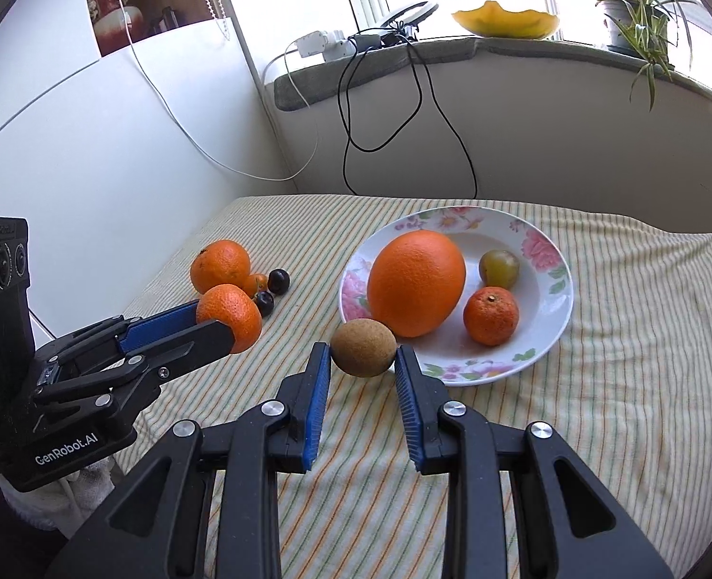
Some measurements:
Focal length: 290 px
> what depth is the brown fruit at pixel 363,347 at
Roughly is fine.
11 cm
> Which is farther from the spot the photo was taken from, the point at 474,213 or the floral plate at pixel 556,306?
the point at 474,213
> The point at 406,318 — depth? Roughly is fine.
18 cm
> Estimate the distance that separates the brown fruit at pixel 363,347 and the floral plate at pixel 556,306. Roughly is fine.
14 cm
> Is the point at 506,249 nearer to the point the photo was taken from than the point at 312,265?
yes
> For my depth test, please say which of the point at 328,520 and the point at 370,69 is the farther object.
the point at 370,69
> I want to know how far the point at 328,520 is from the point at 506,249. Roughly is fine.
24 cm
> Could you estimate how far the point at 455,441 is from the camera? Roughly is fine.
7 cm
